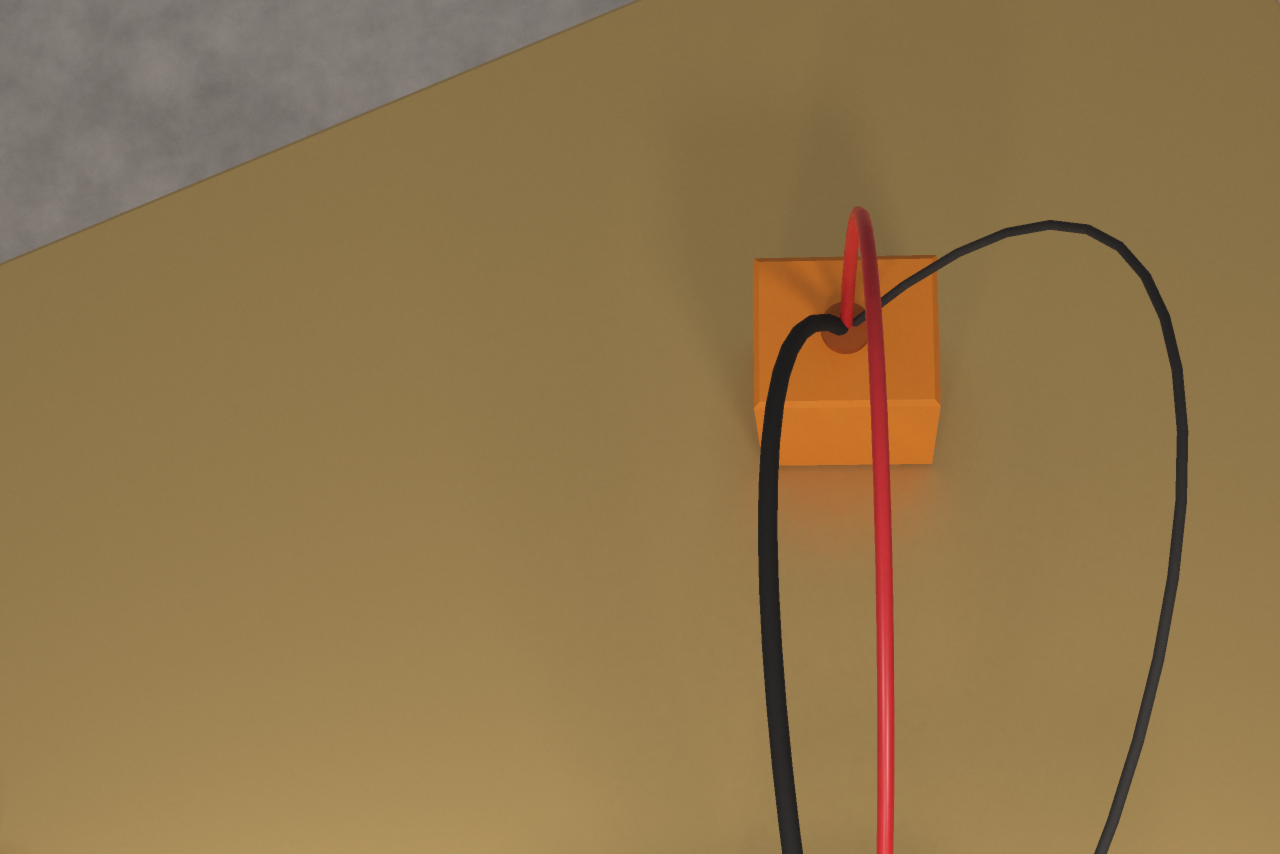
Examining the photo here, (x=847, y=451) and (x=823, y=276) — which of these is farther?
(x=847, y=451)

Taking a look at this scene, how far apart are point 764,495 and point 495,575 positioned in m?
0.22

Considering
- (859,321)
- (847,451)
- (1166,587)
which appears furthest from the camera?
(847,451)

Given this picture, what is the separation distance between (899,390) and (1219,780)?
19.7 centimetres

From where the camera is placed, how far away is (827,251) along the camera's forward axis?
3.108ft

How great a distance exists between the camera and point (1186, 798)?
885mm

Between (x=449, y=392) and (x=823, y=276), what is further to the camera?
(x=449, y=392)

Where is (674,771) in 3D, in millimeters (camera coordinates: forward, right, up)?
(903, 13, -131)

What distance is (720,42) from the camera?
3.190 ft

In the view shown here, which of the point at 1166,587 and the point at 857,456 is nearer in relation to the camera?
the point at 1166,587

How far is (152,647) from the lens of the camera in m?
0.93

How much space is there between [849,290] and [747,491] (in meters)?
0.14

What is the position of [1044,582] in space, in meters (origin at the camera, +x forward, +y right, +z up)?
(0.908, 0.154, -0.059)

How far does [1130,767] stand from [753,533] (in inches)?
12.91

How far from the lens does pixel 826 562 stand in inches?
36.12

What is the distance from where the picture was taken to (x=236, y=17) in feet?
6.42

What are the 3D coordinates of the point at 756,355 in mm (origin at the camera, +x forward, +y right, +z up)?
(842, 41, 25)

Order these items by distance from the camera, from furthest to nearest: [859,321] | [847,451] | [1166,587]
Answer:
[847,451]
[859,321]
[1166,587]

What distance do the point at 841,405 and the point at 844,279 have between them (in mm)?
54

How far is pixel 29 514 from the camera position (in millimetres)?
950

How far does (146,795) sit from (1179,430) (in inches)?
18.22

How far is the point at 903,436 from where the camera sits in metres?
0.88

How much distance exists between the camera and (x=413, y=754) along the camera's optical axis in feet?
3.00
